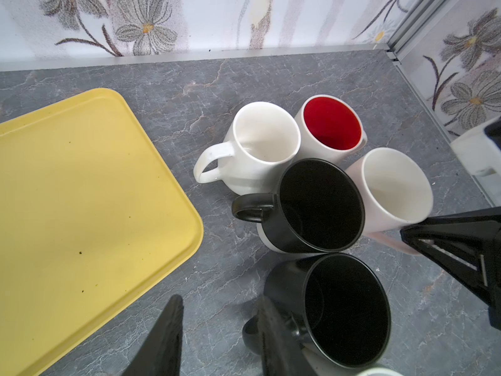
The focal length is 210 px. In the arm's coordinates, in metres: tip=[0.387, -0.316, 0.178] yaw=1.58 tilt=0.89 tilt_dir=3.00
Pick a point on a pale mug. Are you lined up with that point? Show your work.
Pale mug: at (243, 154)
Where the gripper would land if it went straight down: (195, 293)
Gap right in the picture ≈ 0.040 m
Gap up in the picture ≈ 0.128 m
Picture right, in the arm's axes = (cos(yaw), sin(yaw)) = (cos(1.58), sin(1.58)) = (-0.009, 1.000)
Picture up, in the arm's axes = (-sin(yaw), cos(yaw)) = (-1.000, -0.009)
Move = gap right × picture right + gap up × picture up = 0.040 × (-0.009, 1.000) + 0.128 × (-1.000, -0.009) = (-0.128, 0.039) m
Target = tip + move = (0.387, -0.316) + (-0.128, 0.039) = (0.259, -0.277) m
Distance to move = √((-0.128)² + 0.039²) = 0.134 m
Lined up (within 0.02 m)? 0.134 ≥ 0.02, so no
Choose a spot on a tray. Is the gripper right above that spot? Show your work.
Tray: at (72, 223)
Where the gripper would land if it went straight down: (195, 293)
Gap right in the picture ≈ -0.148 m
Gap up in the picture ≈ 0.072 m
Picture right, in the arm's axes = (cos(yaw), sin(yaw)) = (cos(1.58), sin(1.58)) = (-0.009, 1.000)
Picture up, in the arm's axes = (-sin(yaw), cos(yaw)) = (-1.000, -0.009)
Move = gap right × picture right + gap up × picture up = -0.148 × (-0.009, 1.000) + 0.072 × (-1.000, -0.009) = (-0.071, -0.149) m
Target = tip + move = (0.387, -0.316) + (-0.071, -0.149) = (0.316, -0.465) m
Distance to move = √((-0.071)² + (-0.149)²) = 0.165 m
Lined up (within 0.02 m)? 0.165 ≥ 0.02, so no
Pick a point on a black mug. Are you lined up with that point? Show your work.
Black mug: at (310, 217)
Where the gripper would land if it went straight down: (195, 293)
Gap right in the picture ≈ 0.144 m
Gap up in the picture ≈ 0.083 m
Picture right, in the arm's axes = (cos(yaw), sin(yaw)) = (cos(1.58), sin(1.58)) = (-0.009, 1.000)
Picture up, in the arm's axes = (-sin(yaw), cos(yaw)) = (-1.000, -0.009)
Move = gap right × picture right + gap up × picture up = 0.144 × (-0.009, 1.000) + 0.083 × (-1.000, -0.009) = (-0.084, 0.143) m
Target = tip + move = (0.387, -0.316) + (-0.084, 0.143) = (0.303, -0.173) m
Distance to move = √((-0.084)² + 0.143²) = 0.166 m
Lined up (within 0.02 m)? 0.166 ≥ 0.02, so no
